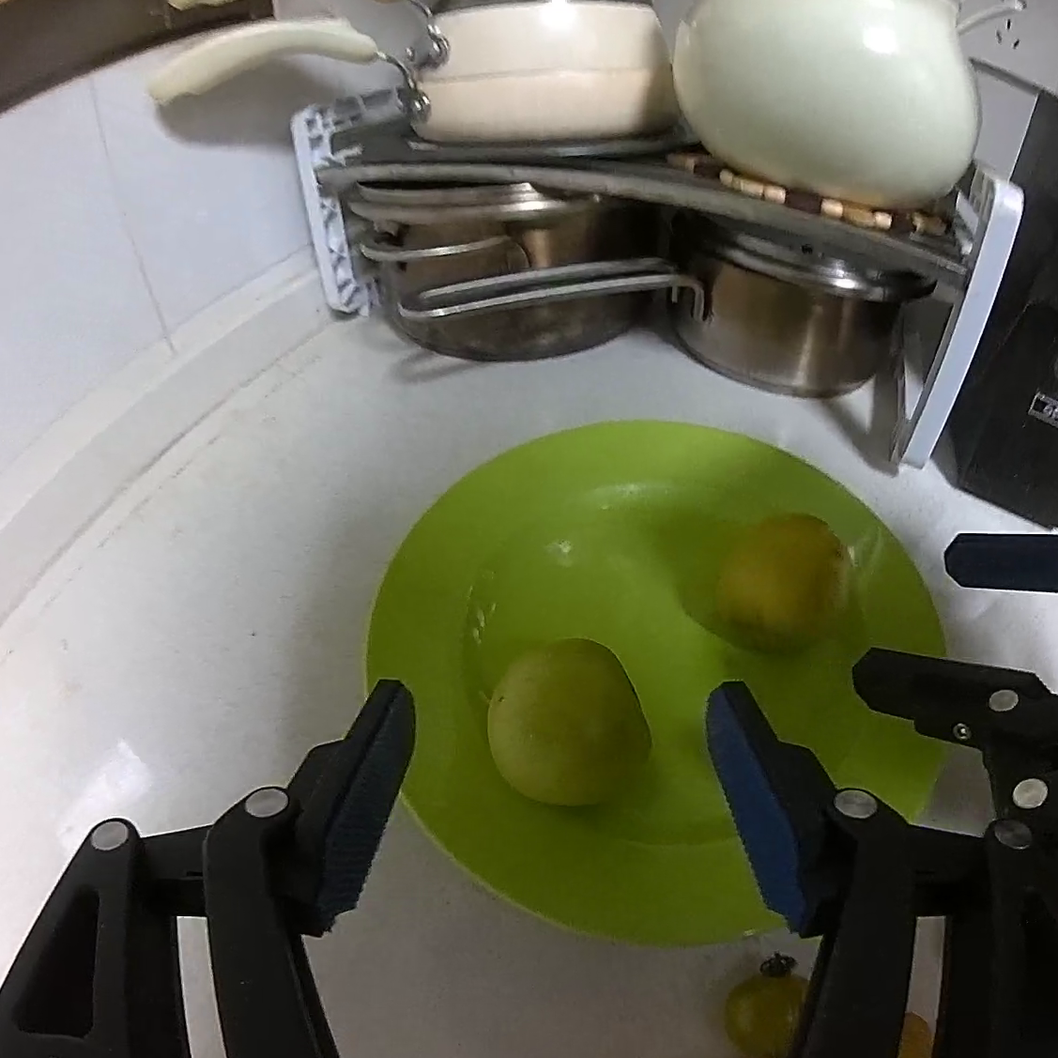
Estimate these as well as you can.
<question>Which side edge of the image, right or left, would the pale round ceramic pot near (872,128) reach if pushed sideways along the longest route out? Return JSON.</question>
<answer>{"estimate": "left"}</answer>
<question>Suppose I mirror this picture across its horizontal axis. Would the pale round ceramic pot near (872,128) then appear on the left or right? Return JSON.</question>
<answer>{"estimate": "right"}</answer>
